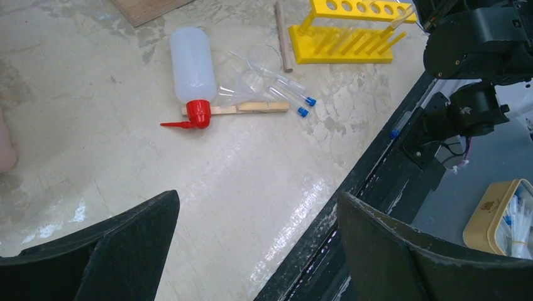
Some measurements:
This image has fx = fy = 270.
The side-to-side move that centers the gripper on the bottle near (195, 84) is 9.8 centimeters to the left.
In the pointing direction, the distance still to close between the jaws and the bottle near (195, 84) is 24.2 centimeters.
